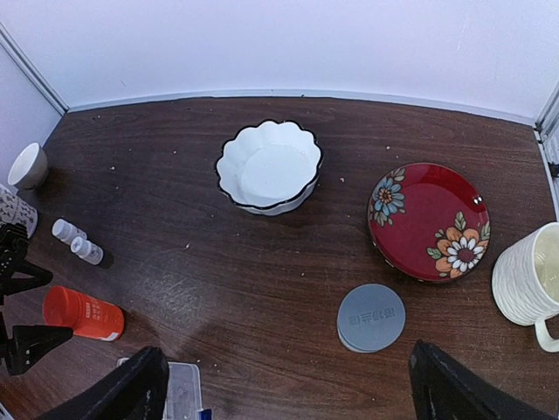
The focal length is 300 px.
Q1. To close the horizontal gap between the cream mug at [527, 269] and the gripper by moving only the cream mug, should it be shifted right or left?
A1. left

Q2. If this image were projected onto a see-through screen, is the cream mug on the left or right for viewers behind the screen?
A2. left

